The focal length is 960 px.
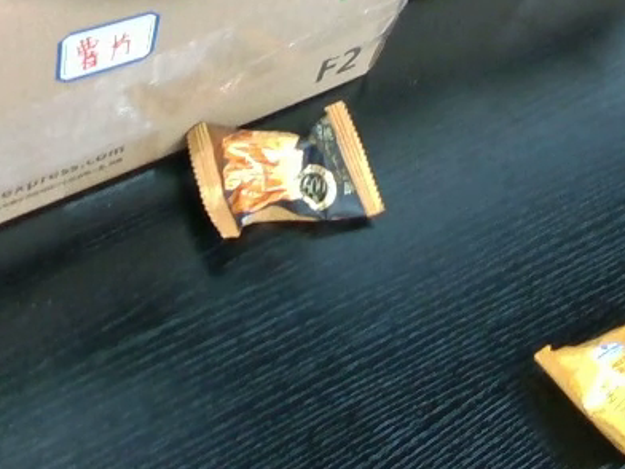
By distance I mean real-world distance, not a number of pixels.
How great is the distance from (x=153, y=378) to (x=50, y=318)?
5.2 cm

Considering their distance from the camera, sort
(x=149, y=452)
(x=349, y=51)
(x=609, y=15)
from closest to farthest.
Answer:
1. (x=149, y=452)
2. (x=349, y=51)
3. (x=609, y=15)

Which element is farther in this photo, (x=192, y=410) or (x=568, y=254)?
(x=568, y=254)

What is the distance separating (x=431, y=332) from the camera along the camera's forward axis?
18.04 inches

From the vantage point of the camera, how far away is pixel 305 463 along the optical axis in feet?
1.355

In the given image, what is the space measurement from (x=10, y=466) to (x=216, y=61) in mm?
182

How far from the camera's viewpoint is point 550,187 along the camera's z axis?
52.0 cm

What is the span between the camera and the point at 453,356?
0.454m

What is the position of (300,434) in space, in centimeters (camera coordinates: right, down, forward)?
(-0.5, 8.6, 41.8)

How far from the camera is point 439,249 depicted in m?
0.484

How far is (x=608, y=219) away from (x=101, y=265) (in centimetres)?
26.8

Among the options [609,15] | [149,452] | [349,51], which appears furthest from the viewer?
[609,15]

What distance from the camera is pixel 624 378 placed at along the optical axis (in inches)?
16.84

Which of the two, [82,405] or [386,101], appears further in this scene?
[386,101]

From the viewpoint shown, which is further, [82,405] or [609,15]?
[609,15]

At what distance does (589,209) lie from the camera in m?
0.517

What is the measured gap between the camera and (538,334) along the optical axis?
47.1 centimetres

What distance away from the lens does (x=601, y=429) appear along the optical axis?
429 millimetres

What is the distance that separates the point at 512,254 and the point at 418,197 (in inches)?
2.22

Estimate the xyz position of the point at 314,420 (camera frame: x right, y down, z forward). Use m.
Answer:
(0.001, 0.081, 0.423)

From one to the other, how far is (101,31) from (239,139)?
0.130m

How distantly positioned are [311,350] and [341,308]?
27 millimetres

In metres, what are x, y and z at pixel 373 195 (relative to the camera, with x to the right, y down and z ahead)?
(0.030, -0.019, 0.473)
